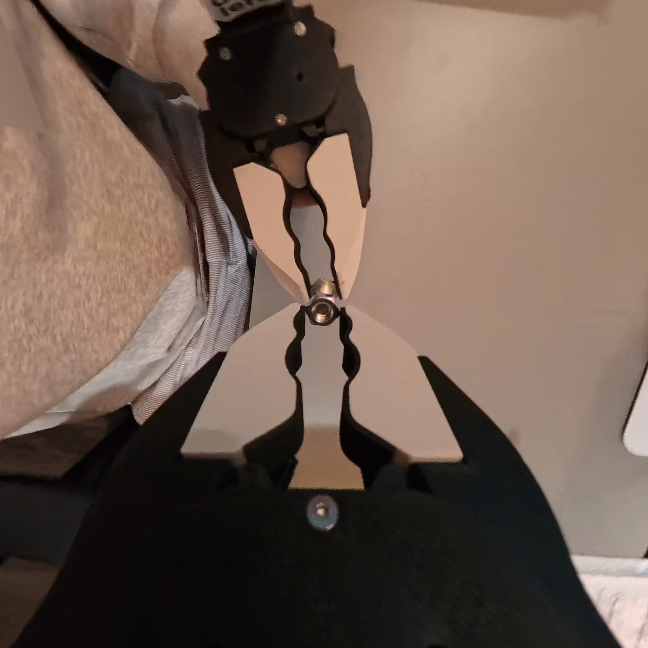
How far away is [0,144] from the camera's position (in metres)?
0.188

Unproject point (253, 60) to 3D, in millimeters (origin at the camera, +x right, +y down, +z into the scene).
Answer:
(-37, -139, 144)

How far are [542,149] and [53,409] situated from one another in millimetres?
620

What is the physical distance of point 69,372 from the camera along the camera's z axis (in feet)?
0.675

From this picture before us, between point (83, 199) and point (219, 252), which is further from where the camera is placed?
point (219, 252)

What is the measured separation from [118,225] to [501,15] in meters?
0.413

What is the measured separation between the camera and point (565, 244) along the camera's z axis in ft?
0.991

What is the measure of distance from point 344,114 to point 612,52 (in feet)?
1.100

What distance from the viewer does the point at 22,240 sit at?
205 mm

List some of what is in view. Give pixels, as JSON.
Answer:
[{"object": "nut", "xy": [325, 288]}]

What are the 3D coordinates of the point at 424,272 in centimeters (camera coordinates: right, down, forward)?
(11.2, -5.7, 30.5)

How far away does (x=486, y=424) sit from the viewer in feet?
0.238

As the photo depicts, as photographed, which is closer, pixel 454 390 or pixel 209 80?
pixel 454 390

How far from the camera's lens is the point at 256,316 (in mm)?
306

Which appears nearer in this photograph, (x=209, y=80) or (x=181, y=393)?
(x=181, y=393)

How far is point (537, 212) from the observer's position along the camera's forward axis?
295 millimetres

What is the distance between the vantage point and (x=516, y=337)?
0.321m

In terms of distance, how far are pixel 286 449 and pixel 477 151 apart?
344mm
